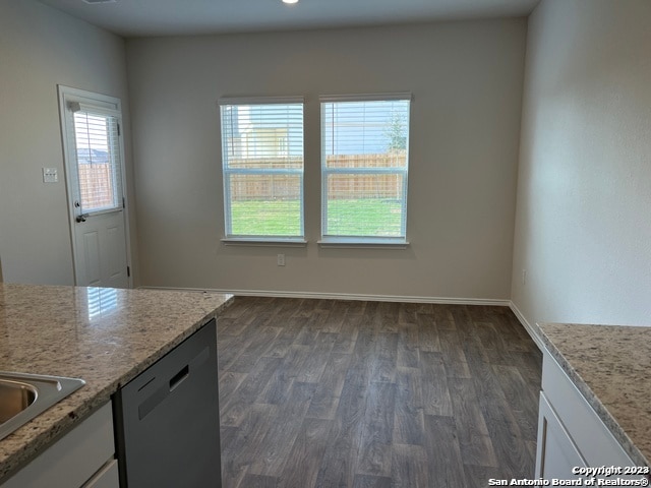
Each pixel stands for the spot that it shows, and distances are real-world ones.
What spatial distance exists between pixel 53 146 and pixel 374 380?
10.7ft

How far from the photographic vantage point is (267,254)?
194 inches

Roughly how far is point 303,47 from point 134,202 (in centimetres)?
246

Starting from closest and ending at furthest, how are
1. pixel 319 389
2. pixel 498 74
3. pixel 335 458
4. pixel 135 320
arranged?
pixel 135 320
pixel 335 458
pixel 319 389
pixel 498 74

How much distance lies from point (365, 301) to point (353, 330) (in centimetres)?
87

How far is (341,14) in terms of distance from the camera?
13.3ft

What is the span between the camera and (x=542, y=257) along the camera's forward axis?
3.56 metres

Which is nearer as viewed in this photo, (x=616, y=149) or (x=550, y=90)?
(x=616, y=149)

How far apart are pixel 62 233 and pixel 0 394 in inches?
131

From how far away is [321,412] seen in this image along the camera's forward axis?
264 cm

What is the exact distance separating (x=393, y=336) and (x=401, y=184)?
1.59 m

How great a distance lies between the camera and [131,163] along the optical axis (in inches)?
195

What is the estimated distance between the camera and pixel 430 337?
380 cm

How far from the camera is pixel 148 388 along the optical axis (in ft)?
4.13

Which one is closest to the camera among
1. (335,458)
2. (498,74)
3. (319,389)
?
(335,458)

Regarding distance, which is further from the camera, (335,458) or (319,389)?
(319,389)

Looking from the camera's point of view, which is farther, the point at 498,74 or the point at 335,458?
the point at 498,74

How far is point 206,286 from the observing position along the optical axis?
511 cm

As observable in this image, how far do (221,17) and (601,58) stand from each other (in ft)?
10.2

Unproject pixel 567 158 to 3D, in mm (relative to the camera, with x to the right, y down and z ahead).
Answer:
(1618, -576, 3070)

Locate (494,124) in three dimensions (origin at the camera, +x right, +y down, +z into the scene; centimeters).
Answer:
(160, -113, 434)

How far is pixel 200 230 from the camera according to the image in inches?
197

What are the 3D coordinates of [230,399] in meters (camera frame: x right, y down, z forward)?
(-0.58, 0.94, 2.79)
